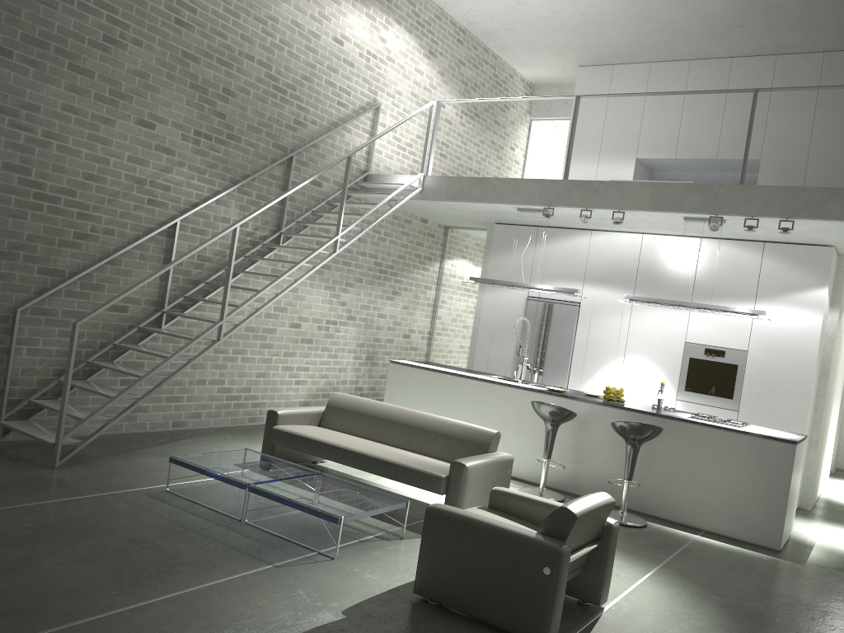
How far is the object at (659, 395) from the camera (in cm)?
757.9
